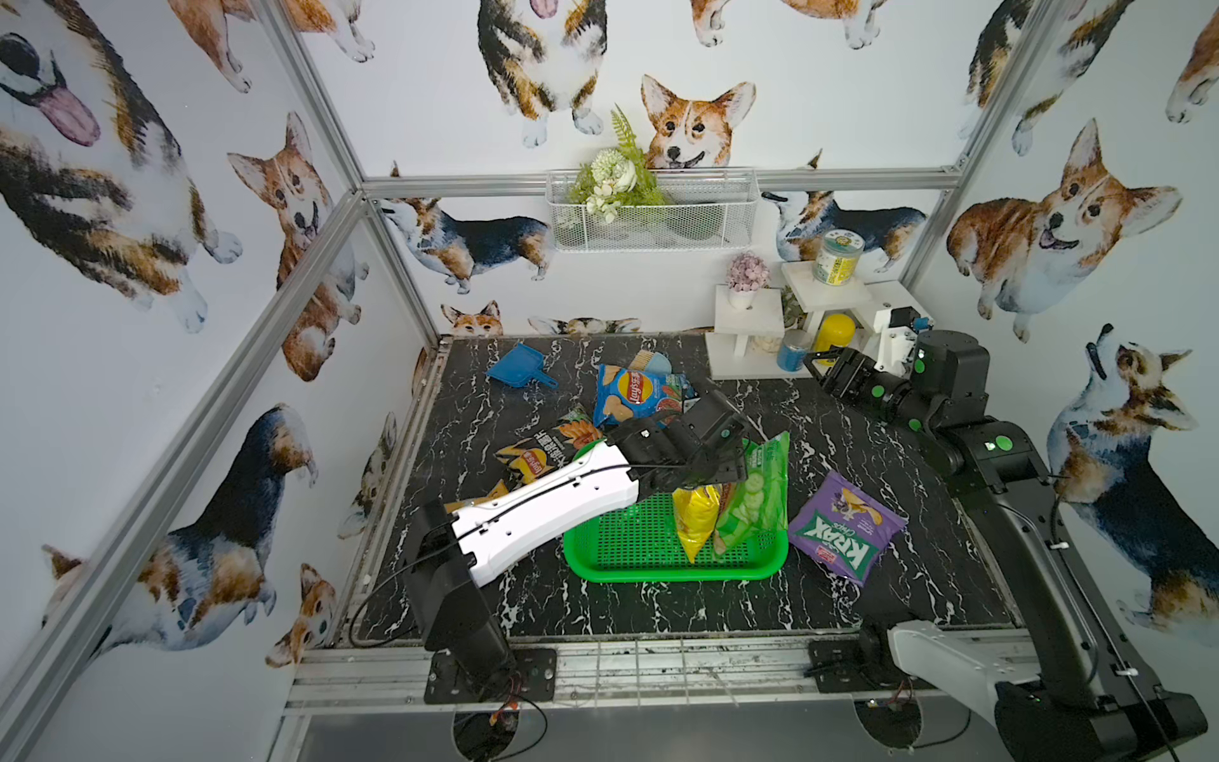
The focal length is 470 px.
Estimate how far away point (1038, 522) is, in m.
0.430
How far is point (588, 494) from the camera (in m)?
0.476
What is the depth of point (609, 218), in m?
0.841
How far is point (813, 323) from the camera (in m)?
1.100
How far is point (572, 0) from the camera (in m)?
0.741
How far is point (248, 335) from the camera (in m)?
0.666
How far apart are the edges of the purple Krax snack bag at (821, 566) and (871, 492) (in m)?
0.186
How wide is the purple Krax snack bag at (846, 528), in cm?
15.4
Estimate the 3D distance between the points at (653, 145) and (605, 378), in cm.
48.6
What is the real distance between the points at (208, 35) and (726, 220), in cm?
79.1
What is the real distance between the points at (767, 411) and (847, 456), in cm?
19.0
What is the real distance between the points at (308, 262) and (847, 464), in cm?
107.4
